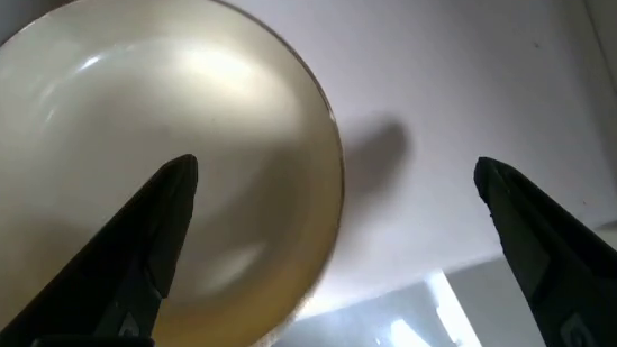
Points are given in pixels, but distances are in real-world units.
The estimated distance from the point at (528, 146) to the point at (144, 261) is 16.3 centimeters.
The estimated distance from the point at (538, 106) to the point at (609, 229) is 7.6 centimeters.
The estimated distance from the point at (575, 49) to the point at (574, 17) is 1.4 centimeters.
